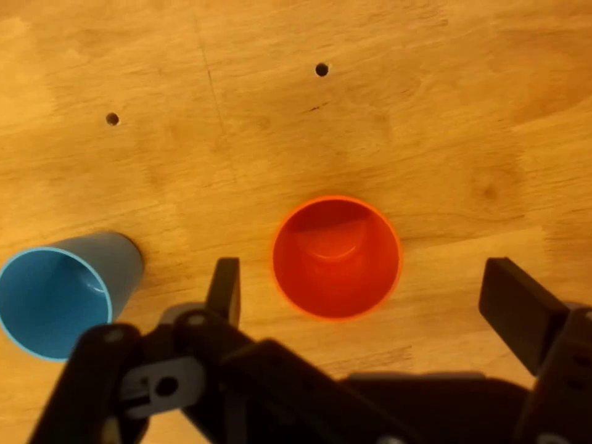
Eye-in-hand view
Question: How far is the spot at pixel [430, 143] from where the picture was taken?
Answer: Approximately 13.0in.

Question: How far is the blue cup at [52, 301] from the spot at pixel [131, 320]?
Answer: Approximately 2.6in.

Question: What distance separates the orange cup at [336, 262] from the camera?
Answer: Approximately 13.8in.

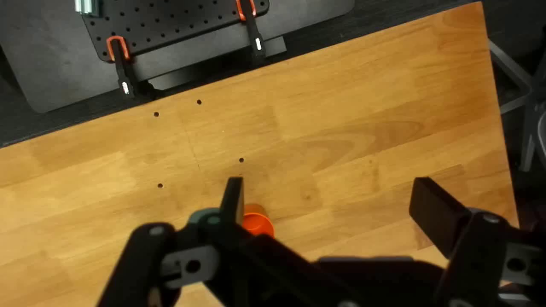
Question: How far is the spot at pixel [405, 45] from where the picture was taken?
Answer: Approximately 23.0in.

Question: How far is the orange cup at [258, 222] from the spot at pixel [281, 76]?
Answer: Approximately 11.0in.

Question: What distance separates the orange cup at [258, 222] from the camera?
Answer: Approximately 23.6in.

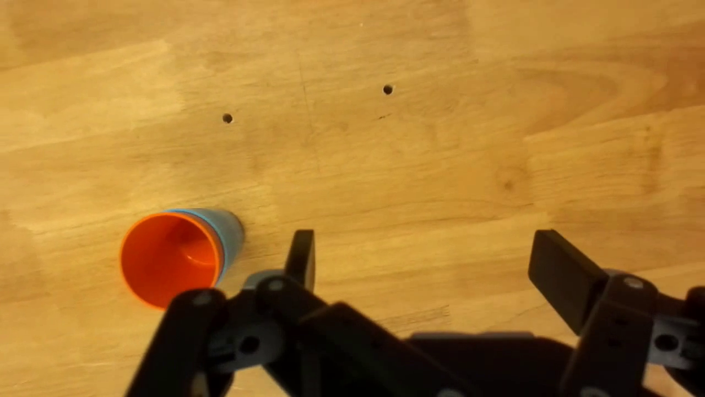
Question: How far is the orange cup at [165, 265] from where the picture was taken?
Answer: Approximately 14.3in.

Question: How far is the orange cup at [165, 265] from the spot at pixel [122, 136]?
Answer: Approximately 5.8in.

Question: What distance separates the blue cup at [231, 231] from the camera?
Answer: Approximately 14.5in.

